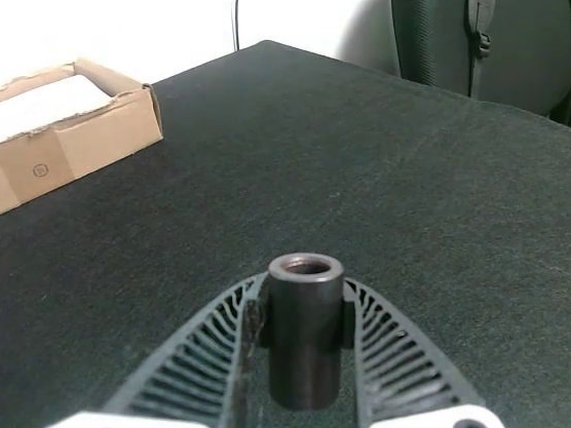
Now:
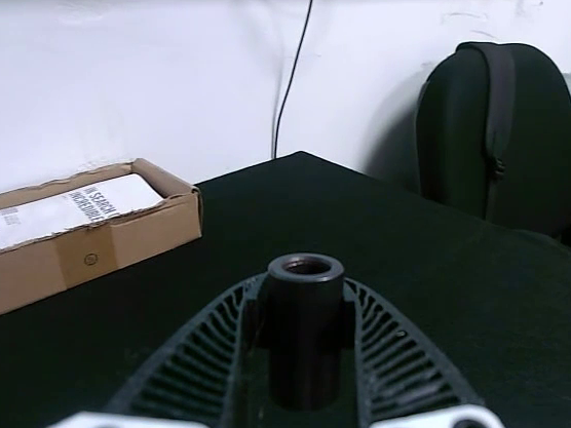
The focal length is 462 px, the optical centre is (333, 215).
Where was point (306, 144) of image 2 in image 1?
[272, 31]
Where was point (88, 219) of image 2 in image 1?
[29, 126]
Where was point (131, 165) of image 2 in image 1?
[74, 66]
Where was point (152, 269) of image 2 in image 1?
[112, 177]
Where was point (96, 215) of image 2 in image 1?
[37, 121]
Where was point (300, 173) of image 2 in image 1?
[267, 65]
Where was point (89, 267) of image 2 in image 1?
[41, 179]
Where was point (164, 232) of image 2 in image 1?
[119, 136]
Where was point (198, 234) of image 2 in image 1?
[159, 136]
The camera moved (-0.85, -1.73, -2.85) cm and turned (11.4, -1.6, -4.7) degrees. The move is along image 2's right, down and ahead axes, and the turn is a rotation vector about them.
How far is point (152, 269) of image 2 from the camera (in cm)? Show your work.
In image 1: (112, 177)
Lens distortion: small
Without the rotation = (112, 177) rotated by (-11.4, 1.6, 4.7) degrees = (128, 252)
Parallax in x = 128 - 152 = -24 px
Pixels from centre = 128 - 333 = -205 px
Depth = (focal length * move right - pixels from centre * move ahead) / parallax = (462 * (-0.85) - (-205) * (-2.85)) / (-24) = (-392.7 - 584.25) / (-24) = -976.95 / (-24) = 40.7 cm
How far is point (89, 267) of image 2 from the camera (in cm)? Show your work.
In image 1: (41, 179)
Lens distortion: small
Without the rotation = (41, 179) rotated by (-11.4, 1.6, 4.7) degrees = (59, 248)
Parallax in x = 59 - 89 = -30 px
Pixels from centre = 59 - 333 = -274 px
Depth = (focal length * move right - pixels from centre * move ahead) / parallax = (462 * (-0.85) - (-274) * (-2.85)) / (-30) = (-392.7 - 780.9) / (-30) = -1173.6 / (-30) = 39.1 cm
